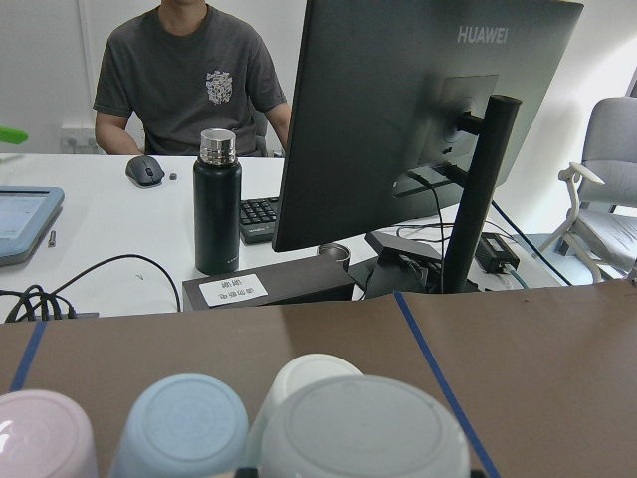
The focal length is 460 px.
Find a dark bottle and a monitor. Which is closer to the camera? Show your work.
Dark bottle: pixel (217, 168), depth ≈ 65.5 cm
Monitor: pixel (390, 72), depth ≈ 51.2 cm
Compare the depths: 51.2 < 65.5
Answer: monitor
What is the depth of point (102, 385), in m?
0.418
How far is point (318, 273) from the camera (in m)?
0.664
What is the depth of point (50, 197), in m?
0.818
